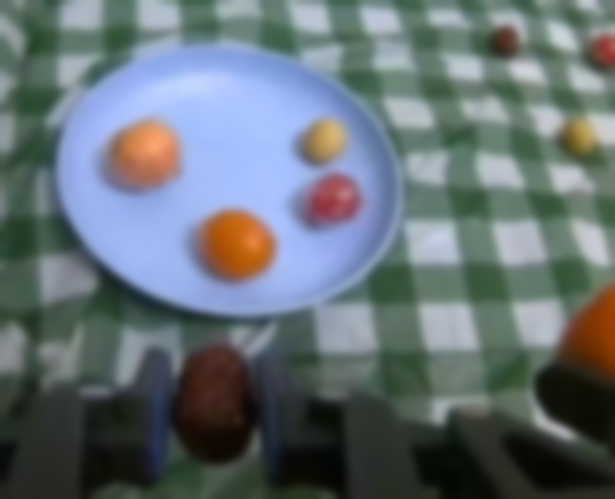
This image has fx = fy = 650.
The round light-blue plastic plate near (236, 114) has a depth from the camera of 0.411 m.
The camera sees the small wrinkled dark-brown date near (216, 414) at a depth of 0.127 m.
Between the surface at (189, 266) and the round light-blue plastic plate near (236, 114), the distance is 0.119 m.
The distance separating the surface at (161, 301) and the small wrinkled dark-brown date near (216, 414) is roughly 0.188 m.
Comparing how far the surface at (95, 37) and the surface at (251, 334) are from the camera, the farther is the surface at (95, 37).
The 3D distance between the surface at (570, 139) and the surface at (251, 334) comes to 0.293 m.
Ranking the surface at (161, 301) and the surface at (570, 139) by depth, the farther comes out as the surface at (570, 139).
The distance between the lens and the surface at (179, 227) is 0.358 m.
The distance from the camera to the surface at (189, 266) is 0.344 m.
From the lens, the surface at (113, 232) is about 0.342 m away.
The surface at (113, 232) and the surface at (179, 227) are 0.038 m apart.
